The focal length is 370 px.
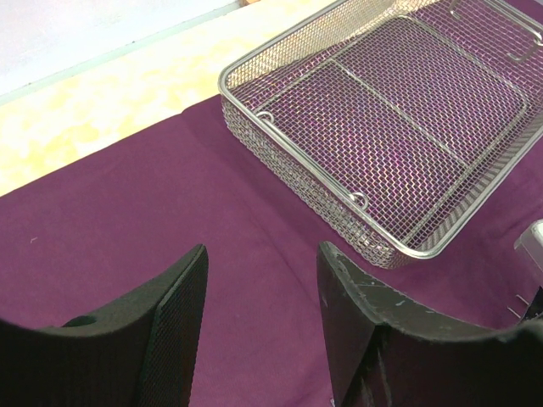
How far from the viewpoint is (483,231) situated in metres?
0.373

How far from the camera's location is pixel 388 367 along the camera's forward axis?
2.53 inches

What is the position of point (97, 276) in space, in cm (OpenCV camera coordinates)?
(-15.2, 6.4, 31.6)

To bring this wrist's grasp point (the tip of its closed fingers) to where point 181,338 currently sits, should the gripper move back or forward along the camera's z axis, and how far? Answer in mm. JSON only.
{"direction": "back", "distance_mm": 51}

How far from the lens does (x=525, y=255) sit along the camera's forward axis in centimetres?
20.6

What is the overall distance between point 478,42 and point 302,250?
37.2 centimetres

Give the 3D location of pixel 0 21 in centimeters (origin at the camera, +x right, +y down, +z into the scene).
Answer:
(-27.3, -18.3, 35.8)

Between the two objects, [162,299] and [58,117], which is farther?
[58,117]

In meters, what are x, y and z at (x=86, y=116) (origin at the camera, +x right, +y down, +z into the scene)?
(-0.201, -0.094, 0.389)

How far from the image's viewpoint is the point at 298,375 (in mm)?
298

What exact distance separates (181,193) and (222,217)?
0.048 meters

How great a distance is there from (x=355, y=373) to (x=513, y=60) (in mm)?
514

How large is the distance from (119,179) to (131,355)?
0.327 meters

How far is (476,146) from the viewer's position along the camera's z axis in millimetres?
419

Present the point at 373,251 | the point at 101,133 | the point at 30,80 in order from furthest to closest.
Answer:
the point at 30,80 > the point at 101,133 > the point at 373,251

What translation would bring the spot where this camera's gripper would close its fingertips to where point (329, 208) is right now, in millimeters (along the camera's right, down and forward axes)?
(56, -15, 183)

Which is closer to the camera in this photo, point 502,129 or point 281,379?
point 281,379

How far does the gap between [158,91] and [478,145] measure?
36.9cm

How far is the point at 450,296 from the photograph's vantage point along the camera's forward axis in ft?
1.118

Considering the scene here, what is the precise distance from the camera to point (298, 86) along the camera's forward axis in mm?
433

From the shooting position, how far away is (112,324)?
67 millimetres

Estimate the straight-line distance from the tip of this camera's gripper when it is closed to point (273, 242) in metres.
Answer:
0.197

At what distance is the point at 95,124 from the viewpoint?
386 mm

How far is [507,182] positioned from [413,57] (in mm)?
196

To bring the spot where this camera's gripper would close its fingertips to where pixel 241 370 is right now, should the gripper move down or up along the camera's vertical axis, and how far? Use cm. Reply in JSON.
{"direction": "down", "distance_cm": 11.6}

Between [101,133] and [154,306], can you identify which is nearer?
[154,306]

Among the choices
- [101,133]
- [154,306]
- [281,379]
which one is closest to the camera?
[154,306]
